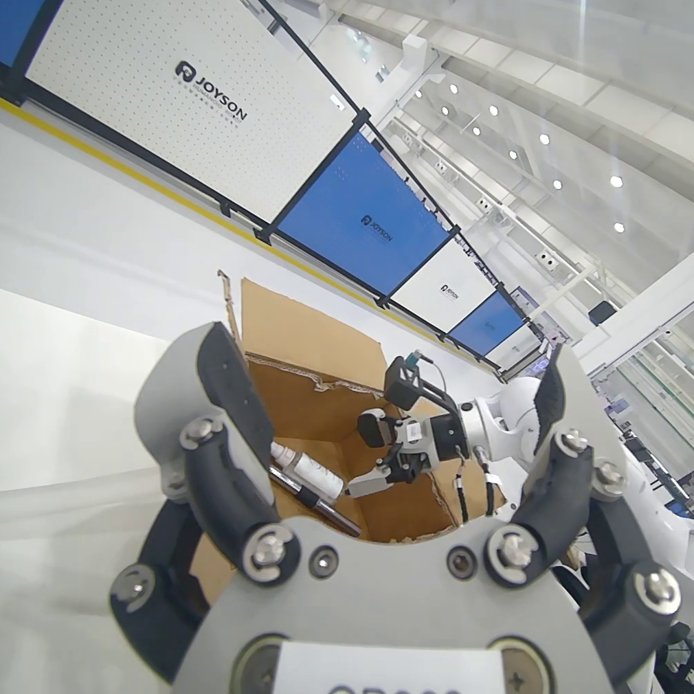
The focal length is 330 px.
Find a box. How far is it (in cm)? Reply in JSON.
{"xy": [317, 372], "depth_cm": 46.1}
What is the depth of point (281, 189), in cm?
231.8
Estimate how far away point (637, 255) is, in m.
7.388
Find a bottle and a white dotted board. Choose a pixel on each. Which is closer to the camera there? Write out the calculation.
Bottle: at (299, 466), depth ≈ 48.3 cm
White dotted board: at (238, 115), depth ≈ 189.3 cm
Depths: 48.3 < 189.3
Answer: bottle
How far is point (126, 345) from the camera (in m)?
0.445
